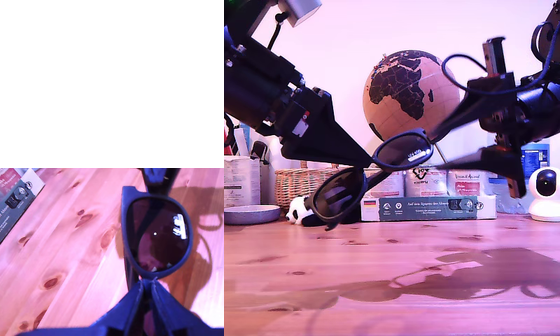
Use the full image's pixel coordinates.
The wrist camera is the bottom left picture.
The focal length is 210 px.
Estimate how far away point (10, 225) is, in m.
0.46
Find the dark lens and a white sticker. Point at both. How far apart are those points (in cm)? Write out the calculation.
Dark lens: pixel (156, 233), depth ≈ 13.8 cm
White sticker: pixel (180, 226), depth ≈ 14.2 cm
Gap across the image ≈ 1.7 cm
Depth gap = 14.2 - 13.8 = 0.4 cm
Distance = sqrt(gap across the image^2 + depth gap^2) = sqrt(1.7^2 + 0.4^2) = 1.7 cm
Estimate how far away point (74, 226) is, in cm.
39.9
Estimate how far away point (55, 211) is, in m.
0.45
